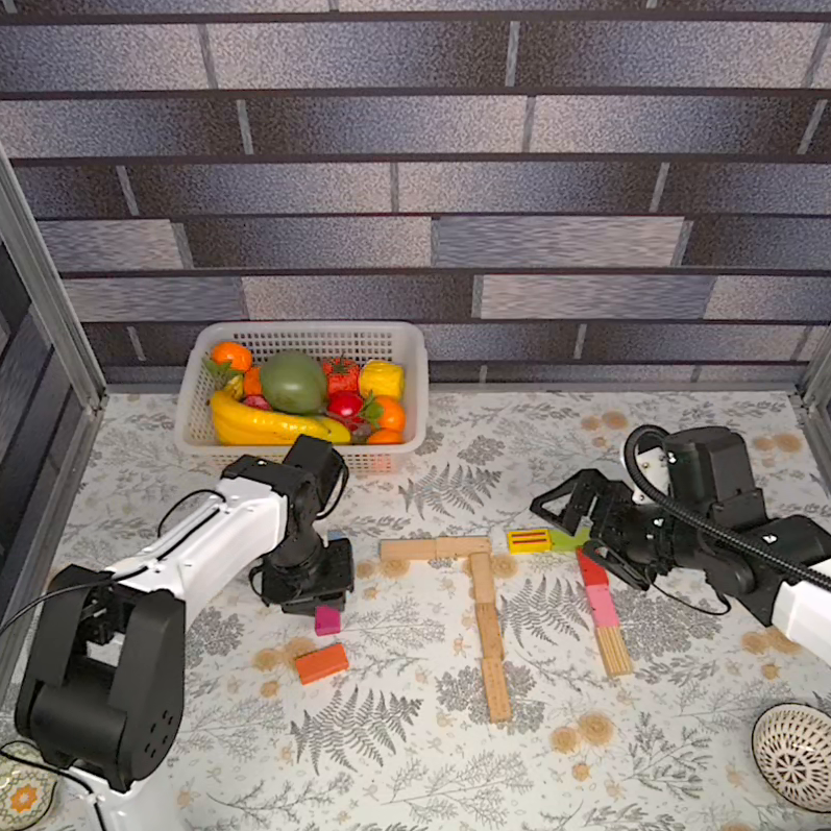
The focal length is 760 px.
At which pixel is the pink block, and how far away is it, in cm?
(604, 612), 97.4 cm
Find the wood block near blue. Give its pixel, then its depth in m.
(482, 566), 1.017 m
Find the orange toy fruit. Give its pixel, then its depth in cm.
(236, 353), 114.9 cm
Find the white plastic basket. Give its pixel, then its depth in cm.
(405, 342), 117.1 cm
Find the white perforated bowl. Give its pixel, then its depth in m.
(805, 753), 0.849 m
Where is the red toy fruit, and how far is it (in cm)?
(346, 377), 116.5 cm
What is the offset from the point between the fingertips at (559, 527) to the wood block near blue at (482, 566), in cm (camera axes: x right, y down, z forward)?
-6.6, 7.2, 19.9
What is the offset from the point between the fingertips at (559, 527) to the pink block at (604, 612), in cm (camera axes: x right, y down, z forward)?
8.7, 12.4, 15.5
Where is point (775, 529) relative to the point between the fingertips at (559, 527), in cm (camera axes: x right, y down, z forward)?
12.9, -1.9, -22.1
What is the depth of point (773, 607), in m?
0.573
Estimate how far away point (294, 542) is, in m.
0.753
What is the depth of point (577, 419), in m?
1.198
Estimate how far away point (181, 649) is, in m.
0.513
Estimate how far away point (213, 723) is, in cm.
89.0
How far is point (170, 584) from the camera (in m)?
0.522
